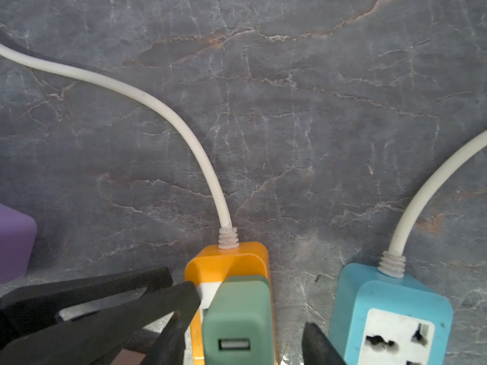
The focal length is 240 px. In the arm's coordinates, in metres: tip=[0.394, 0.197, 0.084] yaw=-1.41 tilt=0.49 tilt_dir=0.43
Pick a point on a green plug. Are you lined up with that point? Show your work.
Green plug: at (237, 330)
Where the gripper would land: (239, 337)
Error right in the image: about 0.000 m
Error up in the image: about 0.005 m
Image right, in the arm's axes = (cos(yaw), sin(yaw)) = (cos(-1.41), sin(-1.41)) = (0.160, -0.987)
Image up, in the arm's axes = (-sin(yaw), cos(yaw)) = (0.987, 0.160)
Move = error right * image right + error up * image up = 0.000 * (0.160, -0.987) + 0.005 * (0.987, 0.160) = (0.005, 0.001) m
Goal = tip + move = (0.394, 0.197) + (0.005, 0.001) = (0.399, 0.198) m
Length of the move = sqrt(0.005^2 + 0.001^2) = 0.005 m
Lined up (within 0.02 m)? 0.005 < 0.02, so yes
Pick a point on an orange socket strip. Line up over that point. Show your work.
Orange socket strip: at (216, 263)
Where the gripper would land: (239, 337)
Error right in the image: about -0.018 m
Error up in the image: about 0.017 m
Image right, in the arm's axes = (cos(yaw), sin(yaw)) = (cos(-1.41), sin(-1.41)) = (0.160, -0.987)
Image up, in the arm's axes = (-sin(yaw), cos(yaw)) = (0.987, 0.160)
Move = error right * image right + error up * image up = -0.018 * (0.160, -0.987) + 0.017 * (0.987, 0.160) = (0.014, 0.020) m
Goal = tip + move = (0.394, 0.197) + (0.014, 0.020) = (0.408, 0.217) m
Length of the move = sqrt(0.014^2 + 0.020^2) = 0.024 m
Lined up before moving (within 0.02 m)? 0.024 >= 0.02, so no
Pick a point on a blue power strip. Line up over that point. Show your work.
Blue power strip: at (382, 305)
Where the gripper would land: (239, 337)
Error right in the image: about 0.071 m
Error up in the image: about -0.001 m
Image right, in the arm's axes = (cos(yaw), sin(yaw)) = (cos(-1.41), sin(-1.41)) = (0.160, -0.987)
Image up, in the arm's axes = (-sin(yaw), cos(yaw)) = (0.987, 0.160)
Move = error right * image right + error up * image up = 0.071 * (0.160, -0.987) + (-0.001) * (0.987, 0.160) = (0.010, -0.070) m
Goal = tip + move = (0.394, 0.197) + (0.010, -0.070) = (0.404, 0.127) m
Length of the move = sqrt(0.010^2 + (-0.070)^2) = 0.071 m
Lined up before moving (within 0.02 m)? 0.071 >= 0.02, so no
